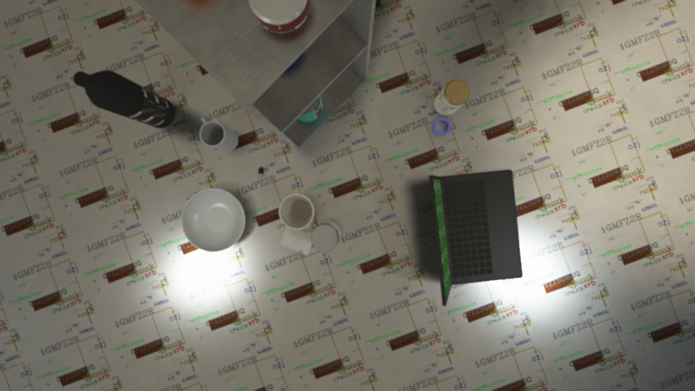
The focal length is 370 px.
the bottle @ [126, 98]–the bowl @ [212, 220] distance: 38.4 cm
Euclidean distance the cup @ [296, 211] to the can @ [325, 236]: 15.1 cm
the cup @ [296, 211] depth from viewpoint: 105.4 cm
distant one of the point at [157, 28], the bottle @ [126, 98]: the point at [157, 28]
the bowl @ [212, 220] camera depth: 105.8 cm
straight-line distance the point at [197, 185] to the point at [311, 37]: 66.8 cm
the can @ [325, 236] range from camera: 94.6 cm
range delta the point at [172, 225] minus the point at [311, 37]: 51.1 cm
